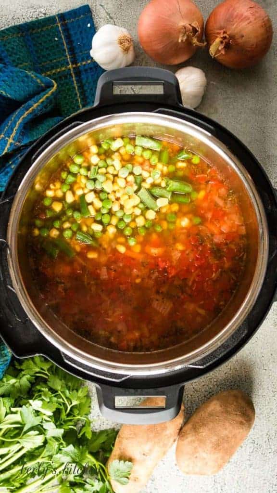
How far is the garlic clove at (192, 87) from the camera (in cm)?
79.4
